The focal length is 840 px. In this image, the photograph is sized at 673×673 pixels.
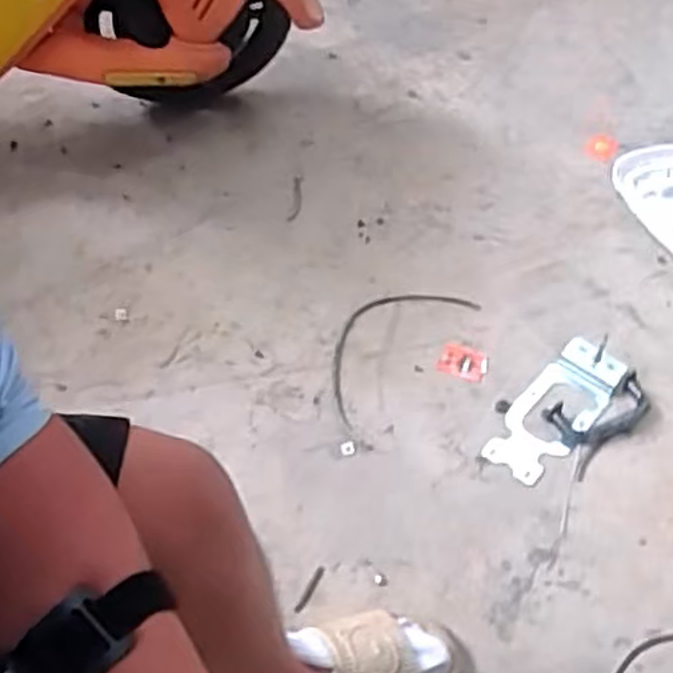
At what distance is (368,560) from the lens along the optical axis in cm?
101.4

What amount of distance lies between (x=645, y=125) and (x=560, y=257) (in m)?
0.452

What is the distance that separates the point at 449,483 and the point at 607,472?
0.708 feet

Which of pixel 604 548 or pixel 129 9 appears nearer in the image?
pixel 604 548

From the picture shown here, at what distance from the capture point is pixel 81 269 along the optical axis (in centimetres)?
131.1

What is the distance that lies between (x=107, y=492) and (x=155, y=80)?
1.098m

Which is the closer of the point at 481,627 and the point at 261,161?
the point at 481,627

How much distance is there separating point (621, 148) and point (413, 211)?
1.490 feet

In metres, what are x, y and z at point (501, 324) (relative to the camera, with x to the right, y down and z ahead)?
(0.256, -0.018, 1.288)

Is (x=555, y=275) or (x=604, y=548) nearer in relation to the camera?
(x=604, y=548)

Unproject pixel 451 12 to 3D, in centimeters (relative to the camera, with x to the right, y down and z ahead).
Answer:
(26.8, -74.9, 194.4)

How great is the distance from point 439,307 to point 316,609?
529mm

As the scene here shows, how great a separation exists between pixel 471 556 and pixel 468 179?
2.491ft

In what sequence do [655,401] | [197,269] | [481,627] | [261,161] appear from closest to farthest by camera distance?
[481,627]
[655,401]
[197,269]
[261,161]

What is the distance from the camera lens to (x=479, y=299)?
132.0 cm

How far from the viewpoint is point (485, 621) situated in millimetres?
966

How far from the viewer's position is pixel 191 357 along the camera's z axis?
1.213 metres

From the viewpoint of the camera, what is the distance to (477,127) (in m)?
1.659

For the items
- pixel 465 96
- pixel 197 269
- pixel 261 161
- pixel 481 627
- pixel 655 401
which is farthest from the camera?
pixel 465 96

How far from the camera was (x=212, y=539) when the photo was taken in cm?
49.6

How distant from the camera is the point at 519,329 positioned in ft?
4.200

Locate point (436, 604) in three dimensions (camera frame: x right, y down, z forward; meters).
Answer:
(0.118, 0.314, 0.983)

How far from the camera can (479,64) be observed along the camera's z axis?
179.4cm
